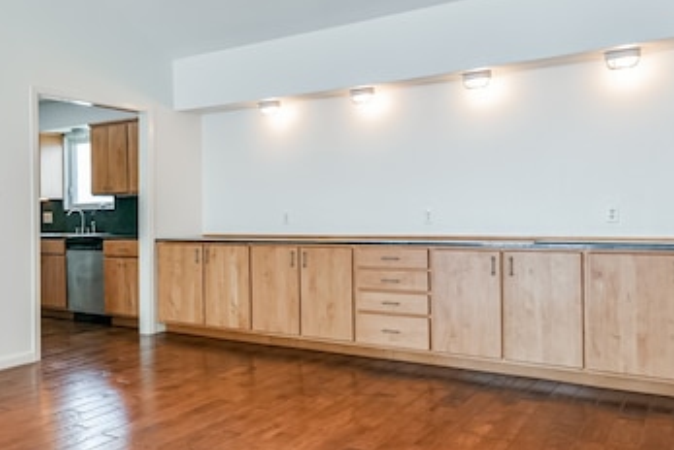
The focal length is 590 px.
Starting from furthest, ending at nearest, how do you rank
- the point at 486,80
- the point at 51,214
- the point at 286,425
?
the point at 51,214, the point at 486,80, the point at 286,425

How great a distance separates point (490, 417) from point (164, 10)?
13.3ft

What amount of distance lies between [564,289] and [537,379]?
66cm

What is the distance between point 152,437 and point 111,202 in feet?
14.6

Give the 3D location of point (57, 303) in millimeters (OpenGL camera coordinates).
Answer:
(-3055, -852, -6360)

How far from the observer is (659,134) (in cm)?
393

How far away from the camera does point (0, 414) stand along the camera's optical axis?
3285 millimetres

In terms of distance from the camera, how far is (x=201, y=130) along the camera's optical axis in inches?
236

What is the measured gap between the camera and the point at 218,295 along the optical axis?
511cm

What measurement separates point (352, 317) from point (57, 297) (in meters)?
3.68

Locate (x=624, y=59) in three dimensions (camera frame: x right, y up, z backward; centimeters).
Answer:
(182, 106, -377)

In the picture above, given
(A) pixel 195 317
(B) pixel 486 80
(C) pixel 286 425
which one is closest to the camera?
(C) pixel 286 425

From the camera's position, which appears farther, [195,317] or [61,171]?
[61,171]

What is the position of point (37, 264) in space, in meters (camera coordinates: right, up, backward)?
(-2.28, -0.30, -4.42)

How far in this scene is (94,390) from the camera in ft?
12.2

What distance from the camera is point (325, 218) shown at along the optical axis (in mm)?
5344

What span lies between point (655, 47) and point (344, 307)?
2.74m

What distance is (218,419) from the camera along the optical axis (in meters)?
3.16

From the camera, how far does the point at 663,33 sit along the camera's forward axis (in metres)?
3.59

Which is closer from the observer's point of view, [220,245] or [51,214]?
[220,245]

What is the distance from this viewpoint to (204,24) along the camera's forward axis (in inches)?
197

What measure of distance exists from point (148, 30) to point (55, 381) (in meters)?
3.10

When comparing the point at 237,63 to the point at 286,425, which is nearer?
the point at 286,425
